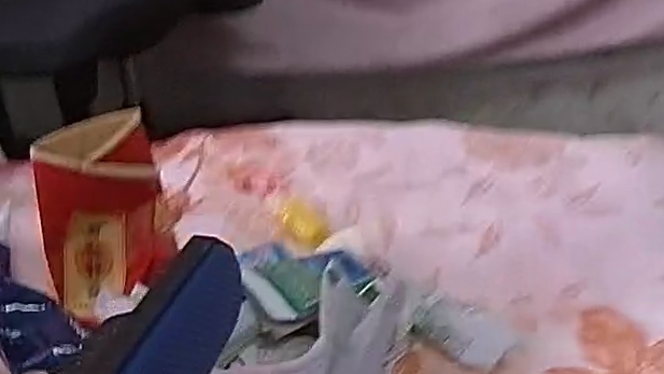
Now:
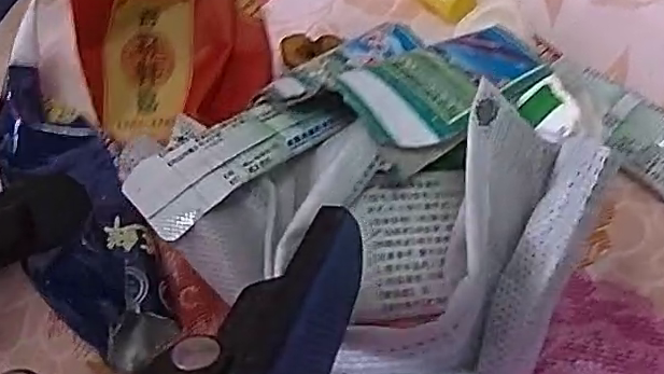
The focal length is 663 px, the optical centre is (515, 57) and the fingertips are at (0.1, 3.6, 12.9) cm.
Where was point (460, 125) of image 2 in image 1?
[314, 305]
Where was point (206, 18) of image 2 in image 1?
[133, 232]
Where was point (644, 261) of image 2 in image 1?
out of view
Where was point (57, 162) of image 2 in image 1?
[28, 322]
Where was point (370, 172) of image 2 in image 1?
[254, 332]
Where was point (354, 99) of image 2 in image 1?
[246, 287]
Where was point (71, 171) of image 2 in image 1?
[41, 332]
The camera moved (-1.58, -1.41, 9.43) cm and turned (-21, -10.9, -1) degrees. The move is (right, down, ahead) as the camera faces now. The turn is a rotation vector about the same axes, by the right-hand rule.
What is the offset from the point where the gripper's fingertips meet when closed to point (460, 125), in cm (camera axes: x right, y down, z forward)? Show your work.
Same point in image 1: (314, 305)
Lens distortion: too large to triangulate
Depth by eye ≈ 15.3 cm
Right of the camera = (x - centre x) × depth / focal length = (460 - 515) × 15.3 / 663 = -1.3 cm
Down from the camera = (y - centre y) × depth / focal length = (125 - 57) × 15.3 / 663 = 1.6 cm
From the fingertips = (right, down, depth) - fingertips = (-1.3, 1.6, 15.3) - (0.1, 3.6, 12.9) = (-1.4, -2.0, 2.4) cm
Between the fingers? no
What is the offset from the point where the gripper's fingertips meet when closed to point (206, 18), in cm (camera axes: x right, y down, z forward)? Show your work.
Same point in image 1: (133, 232)
Lens distortion: too large to triangulate
Depth by eye ≈ 19.0 cm
Right of the camera ≈ -9.6 cm
Down from the camera ≈ -1.2 cm
From the fingertips = (right, down, depth) - fingertips = (-9.6, -1.2, 19.0) - (0.1, 3.6, 12.9) = (-9.7, -4.8, 6.1) cm
Between the fingers? no
